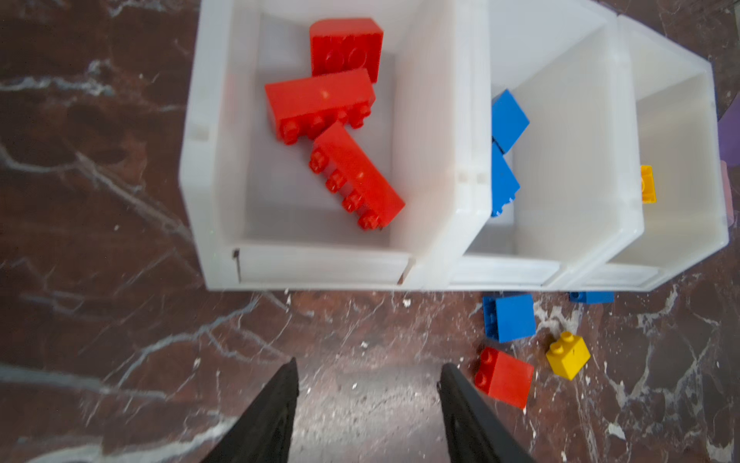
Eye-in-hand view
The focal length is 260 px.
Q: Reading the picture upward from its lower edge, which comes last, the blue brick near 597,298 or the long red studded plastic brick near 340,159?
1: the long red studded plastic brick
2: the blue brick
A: 1
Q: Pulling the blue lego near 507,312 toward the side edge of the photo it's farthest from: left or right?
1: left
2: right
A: 1
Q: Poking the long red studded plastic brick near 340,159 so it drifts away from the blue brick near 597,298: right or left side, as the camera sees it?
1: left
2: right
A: 2
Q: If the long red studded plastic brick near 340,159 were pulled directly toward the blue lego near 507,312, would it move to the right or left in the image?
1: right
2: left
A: 1
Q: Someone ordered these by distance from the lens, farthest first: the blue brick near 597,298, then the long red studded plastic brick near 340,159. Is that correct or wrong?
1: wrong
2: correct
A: 2
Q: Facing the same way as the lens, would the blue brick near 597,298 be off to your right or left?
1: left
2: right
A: 2
